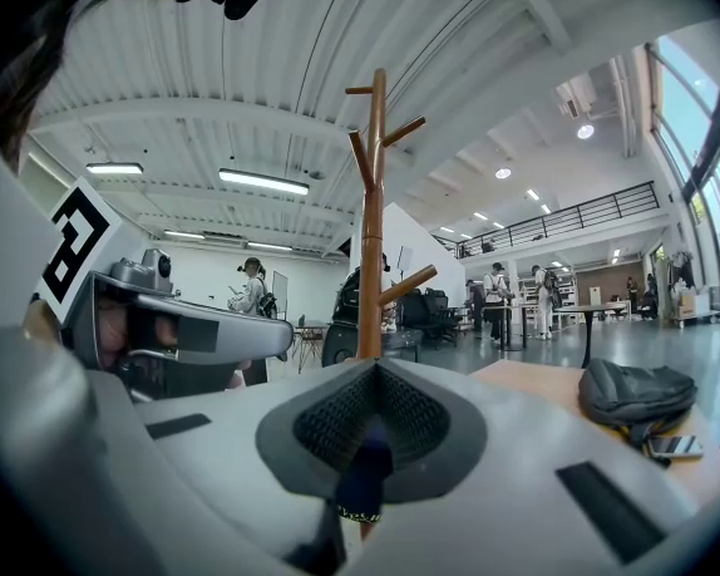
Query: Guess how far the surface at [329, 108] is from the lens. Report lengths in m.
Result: From the viewpoint of this photo, the surface at [329, 108] is 1.35 metres away.
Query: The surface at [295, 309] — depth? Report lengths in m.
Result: The depth of the surface at [295, 309] is 5.44 metres.
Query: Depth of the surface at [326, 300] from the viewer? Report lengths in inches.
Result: The surface at [326, 300] lies at roughly 225 inches from the camera.
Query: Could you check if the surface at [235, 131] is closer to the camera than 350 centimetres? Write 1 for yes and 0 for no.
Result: 1
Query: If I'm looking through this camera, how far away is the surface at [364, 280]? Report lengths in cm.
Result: The surface at [364, 280] sits 26 centimetres from the camera.
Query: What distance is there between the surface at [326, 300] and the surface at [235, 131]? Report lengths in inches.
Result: The vector from the surface at [326, 300] to the surface at [235, 131] has a length of 185 inches.
